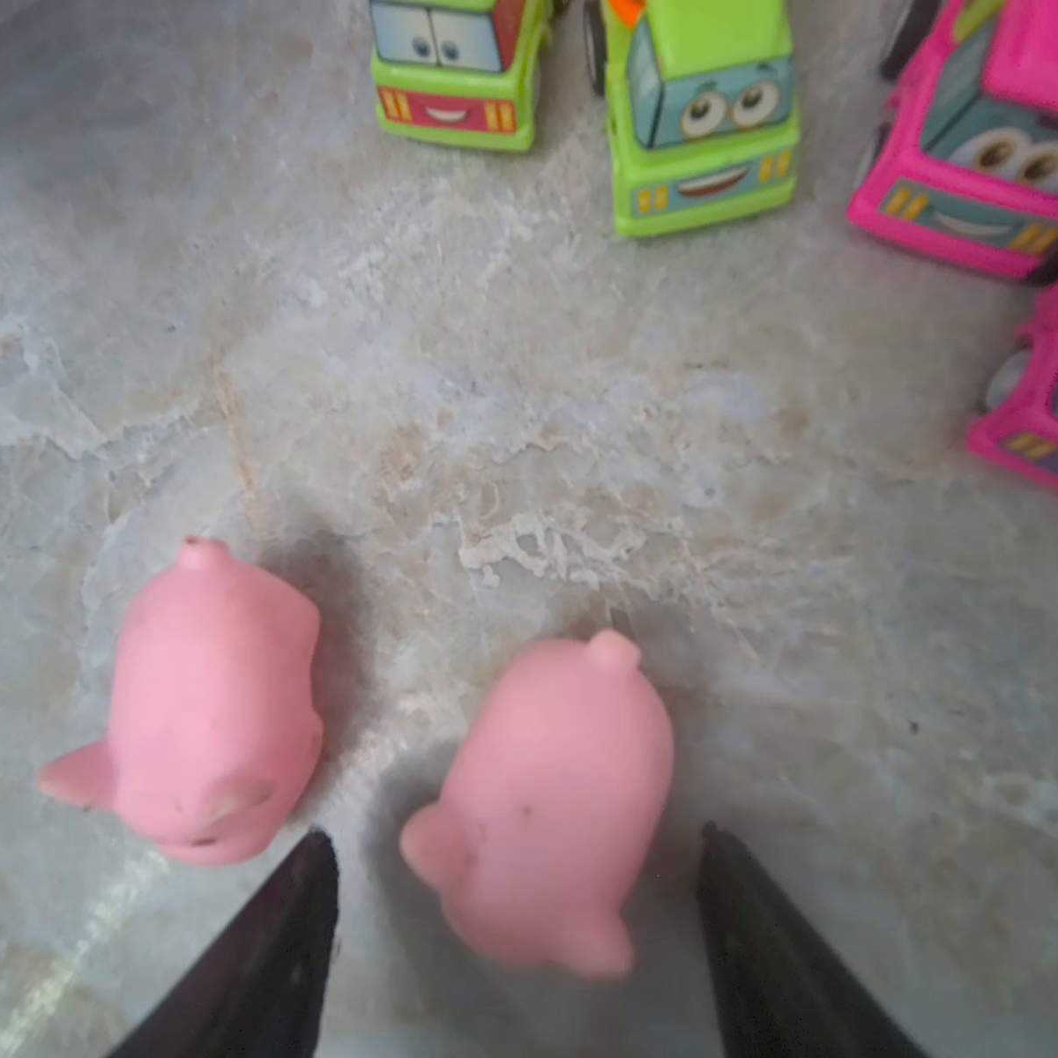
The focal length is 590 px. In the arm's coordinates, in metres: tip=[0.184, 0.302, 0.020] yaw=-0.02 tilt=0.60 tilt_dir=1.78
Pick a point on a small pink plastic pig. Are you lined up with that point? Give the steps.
Small pink plastic pig: at (201, 765)
Spot straight below the gripper: (510, 867)
Error right in the picture ≈ -0.043 m
Error up in the picture ≈ 0.016 m
Picture right, in the arm's axes = (cos(yaw), sin(yaw)) = (cos(-0.02), sin(-0.02)) = (1.000, -0.020)
Picture up, in the arm's axes = (-sin(yaw), cos(yaw)) = (0.020, 1.000)
Move = error right × picture right + error up × picture up = -0.043 × (1.000, -0.020) + 0.016 × (0.020, 1.000) = (-0.043, 0.017) m
Goal = tip + move = (0.184, 0.302) + (-0.043, 0.017) = (0.141, 0.319) m
Distance to move = √((-0.043)² + 0.017²) = 0.046 m
Lined up (within 0.02 m)? 0.046 ≥ 0.02, so no
